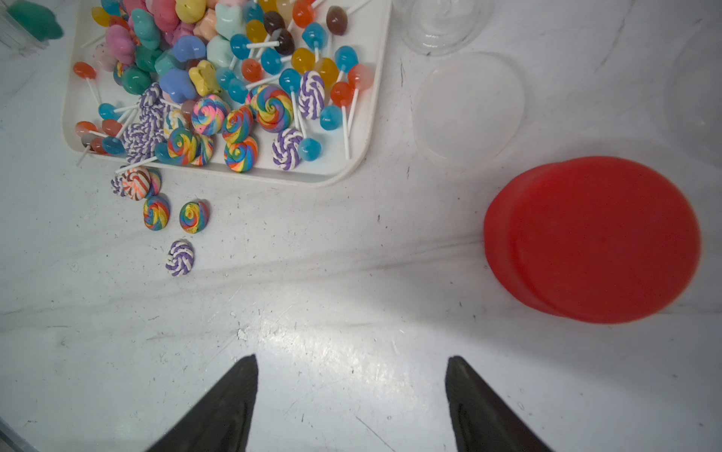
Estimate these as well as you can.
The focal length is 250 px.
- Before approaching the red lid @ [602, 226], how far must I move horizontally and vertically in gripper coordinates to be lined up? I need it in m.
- Move 0.100 m to the right and 0.042 m up.
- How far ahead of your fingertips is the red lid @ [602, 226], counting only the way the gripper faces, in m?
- 0.029 m ahead.
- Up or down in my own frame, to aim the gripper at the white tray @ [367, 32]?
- The gripper should go up.
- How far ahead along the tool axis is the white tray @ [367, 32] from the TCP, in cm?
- Close to 13.7 cm.
